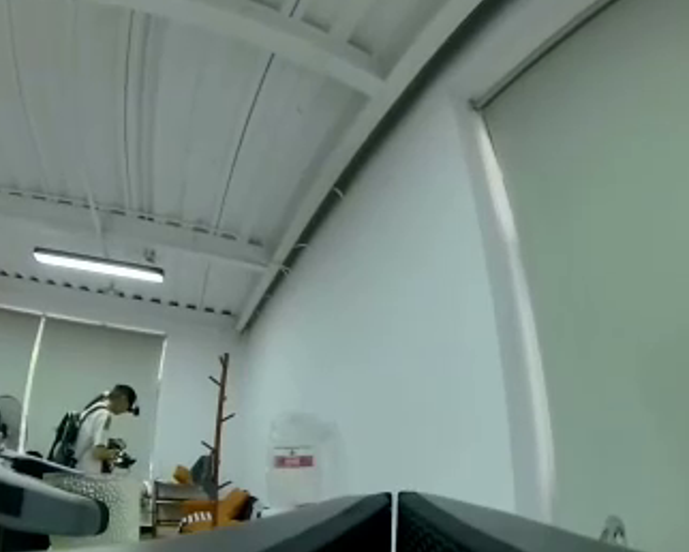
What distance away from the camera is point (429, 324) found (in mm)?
1074

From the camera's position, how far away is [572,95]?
93.2 cm

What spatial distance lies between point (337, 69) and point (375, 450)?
1.676 m

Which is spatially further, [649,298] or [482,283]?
[482,283]

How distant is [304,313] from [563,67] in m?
2.037

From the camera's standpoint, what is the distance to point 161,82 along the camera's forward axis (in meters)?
1.664

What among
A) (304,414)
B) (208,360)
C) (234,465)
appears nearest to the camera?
(304,414)

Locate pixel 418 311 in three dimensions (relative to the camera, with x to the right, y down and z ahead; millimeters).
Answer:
(265, 124, 1143)

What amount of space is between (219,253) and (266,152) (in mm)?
1129

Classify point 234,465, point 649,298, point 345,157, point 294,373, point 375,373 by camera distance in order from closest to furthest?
1. point 649,298
2. point 375,373
3. point 345,157
4. point 294,373
5. point 234,465

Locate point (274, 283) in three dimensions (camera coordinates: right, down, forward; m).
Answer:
(-0.731, 0.070, 3.442)

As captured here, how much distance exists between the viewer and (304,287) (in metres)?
2.486

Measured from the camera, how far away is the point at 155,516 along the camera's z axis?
10.089ft

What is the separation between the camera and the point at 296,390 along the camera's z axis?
2153mm

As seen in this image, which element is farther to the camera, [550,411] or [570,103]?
[570,103]

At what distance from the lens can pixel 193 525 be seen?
2.389m

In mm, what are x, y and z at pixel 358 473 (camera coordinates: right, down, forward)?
(39, 845, 1225)

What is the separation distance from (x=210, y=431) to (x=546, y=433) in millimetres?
4127

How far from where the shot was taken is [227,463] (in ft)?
11.717

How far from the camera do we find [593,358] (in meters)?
0.654

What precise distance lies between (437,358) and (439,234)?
45.2cm

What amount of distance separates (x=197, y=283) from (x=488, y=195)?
3.430m

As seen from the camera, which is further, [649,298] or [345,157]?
[345,157]
